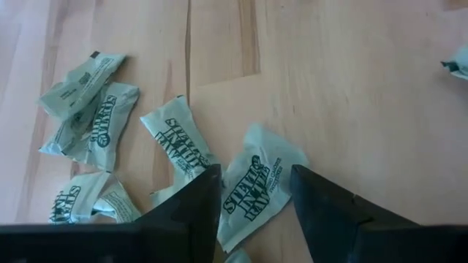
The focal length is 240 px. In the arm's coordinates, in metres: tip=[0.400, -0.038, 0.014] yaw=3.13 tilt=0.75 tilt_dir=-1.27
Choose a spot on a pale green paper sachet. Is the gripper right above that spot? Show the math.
Pale green paper sachet: at (93, 196)
Where the gripper would land: (258, 175)
Error right in the picture ≈ -0.091 m
Error up in the picture ≈ -0.007 m
Picture right, in the arm's axes = (cos(yaw), sin(yaw)) = (cos(3.13), sin(3.13)) = (-1.000, 0.012)
Picture up, in the arm's axes = (-sin(yaw), cos(yaw)) = (-0.012, -1.000)
Move = error right × picture right + error up × picture up = -0.091 × (-1.000, 0.012) + (-0.007) × (-0.012, -1.000) = (0.091, 0.006) m
Goal = tip + move = (0.400, -0.038) + (0.091, 0.006) = (0.491, -0.032) m
Distance to move = √(0.091² + 0.006²) = 0.091 m
Lined up (within 0.02 m)? 0.091 ≥ 0.02, so no
